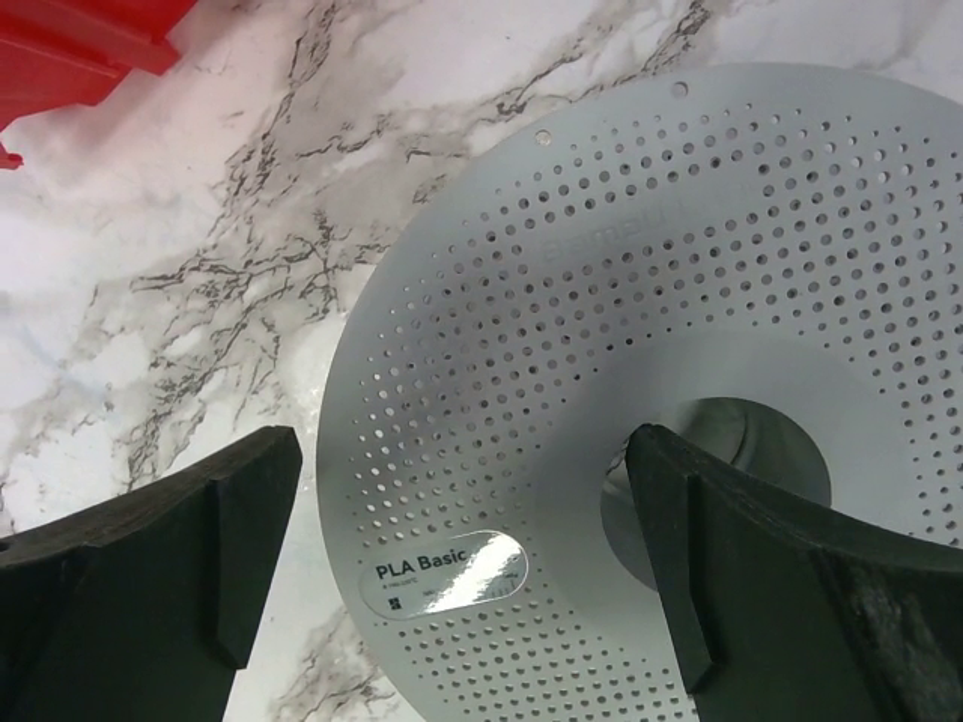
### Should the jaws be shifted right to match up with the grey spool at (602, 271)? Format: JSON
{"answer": true}

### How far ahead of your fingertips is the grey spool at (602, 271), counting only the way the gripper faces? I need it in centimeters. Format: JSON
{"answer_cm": 1.9}

